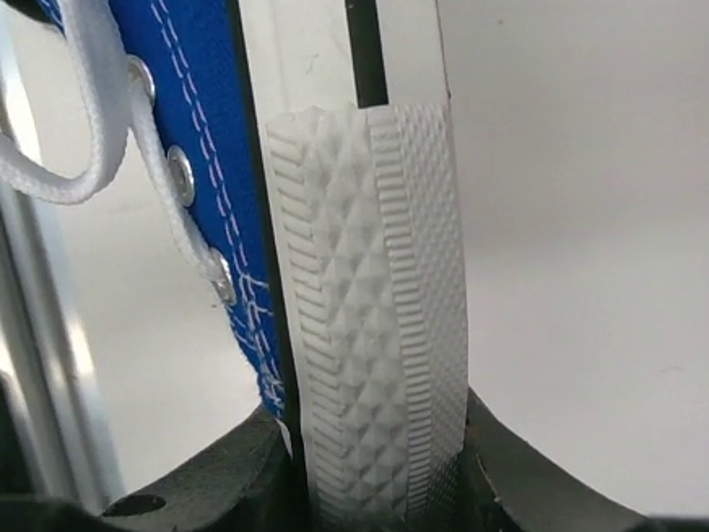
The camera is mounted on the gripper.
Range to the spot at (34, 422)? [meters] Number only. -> 0.35
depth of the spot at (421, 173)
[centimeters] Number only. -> 8
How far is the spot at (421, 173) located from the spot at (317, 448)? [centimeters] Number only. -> 4
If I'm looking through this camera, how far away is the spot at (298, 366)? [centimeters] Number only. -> 8
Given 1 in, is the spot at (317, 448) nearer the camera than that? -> Nope.
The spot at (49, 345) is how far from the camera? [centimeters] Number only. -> 35
